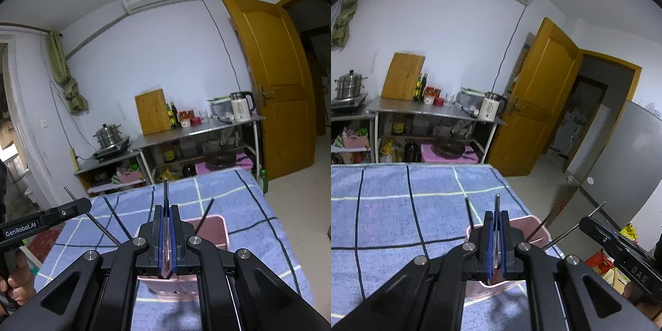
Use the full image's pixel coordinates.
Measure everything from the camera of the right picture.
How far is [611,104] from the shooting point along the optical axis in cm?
206.7

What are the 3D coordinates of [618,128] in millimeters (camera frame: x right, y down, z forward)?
(837, -268, 816)

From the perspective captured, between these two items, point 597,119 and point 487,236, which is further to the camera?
point 597,119

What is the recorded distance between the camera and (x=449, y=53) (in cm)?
115.1

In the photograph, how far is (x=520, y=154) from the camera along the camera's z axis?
191.6 centimetres

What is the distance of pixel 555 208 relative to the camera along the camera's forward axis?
5.969 ft

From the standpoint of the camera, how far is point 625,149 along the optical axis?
0.79m

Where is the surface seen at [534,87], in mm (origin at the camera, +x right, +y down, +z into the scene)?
(390, -797, 1422)

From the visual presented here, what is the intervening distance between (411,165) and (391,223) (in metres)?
0.23

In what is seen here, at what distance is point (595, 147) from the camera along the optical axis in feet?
7.95

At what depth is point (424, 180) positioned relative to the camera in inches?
17.87

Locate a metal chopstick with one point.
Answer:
[497,203]

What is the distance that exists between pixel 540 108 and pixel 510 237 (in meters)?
1.75

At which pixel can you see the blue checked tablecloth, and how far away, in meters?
(383,216), 0.293 meters

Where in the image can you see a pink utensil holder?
[536,222]

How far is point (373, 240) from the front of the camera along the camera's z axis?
233 millimetres

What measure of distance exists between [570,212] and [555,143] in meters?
2.72

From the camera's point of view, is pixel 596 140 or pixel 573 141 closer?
pixel 596 140

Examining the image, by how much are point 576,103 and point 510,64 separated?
2.39 meters

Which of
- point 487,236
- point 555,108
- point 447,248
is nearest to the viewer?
point 487,236
